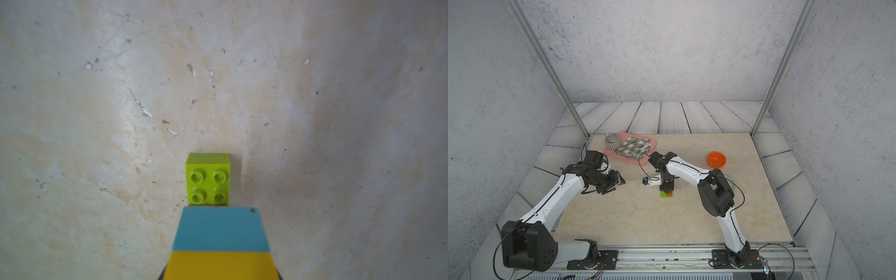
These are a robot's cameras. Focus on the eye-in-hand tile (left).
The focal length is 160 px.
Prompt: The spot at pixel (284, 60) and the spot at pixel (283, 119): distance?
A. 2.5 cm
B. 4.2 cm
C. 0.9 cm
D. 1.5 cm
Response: B

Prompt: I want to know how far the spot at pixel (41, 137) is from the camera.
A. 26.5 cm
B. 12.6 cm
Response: B

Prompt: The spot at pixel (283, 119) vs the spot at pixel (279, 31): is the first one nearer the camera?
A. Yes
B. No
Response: B

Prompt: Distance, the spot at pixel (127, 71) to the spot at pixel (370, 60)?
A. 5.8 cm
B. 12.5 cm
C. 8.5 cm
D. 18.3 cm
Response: D

